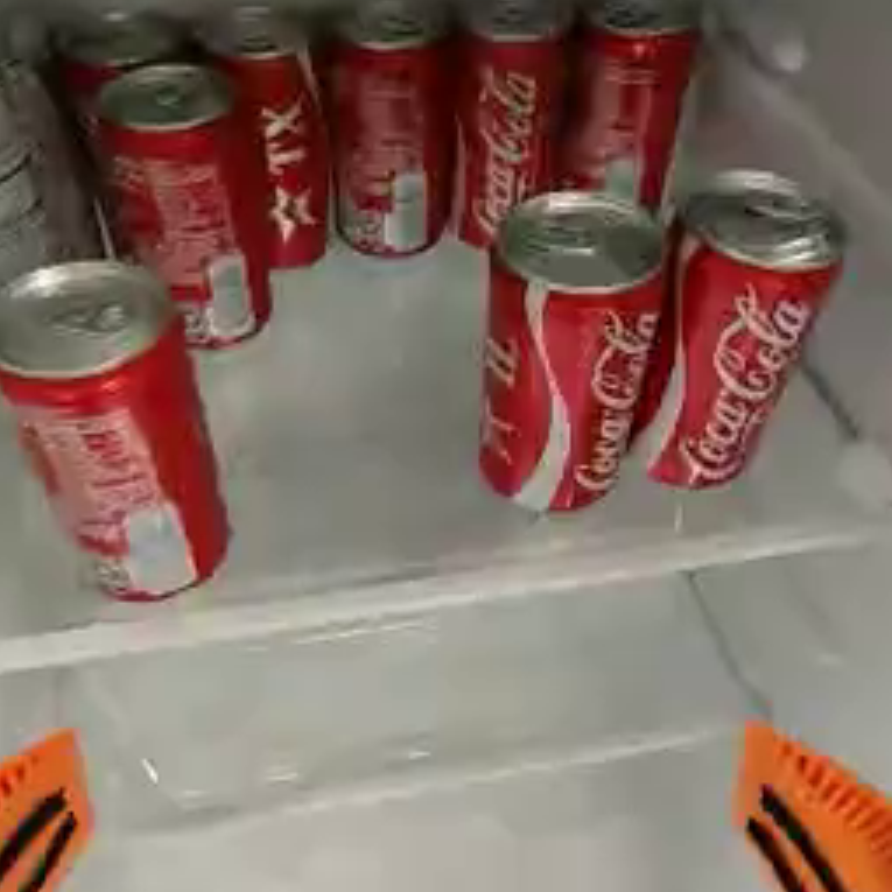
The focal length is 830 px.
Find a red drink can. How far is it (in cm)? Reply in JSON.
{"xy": [386, 61], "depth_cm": 36.4}
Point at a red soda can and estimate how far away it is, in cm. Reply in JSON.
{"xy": [89, 365], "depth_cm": 22.7}
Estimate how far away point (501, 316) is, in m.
0.273
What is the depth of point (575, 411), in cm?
28.3
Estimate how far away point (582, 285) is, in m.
0.253
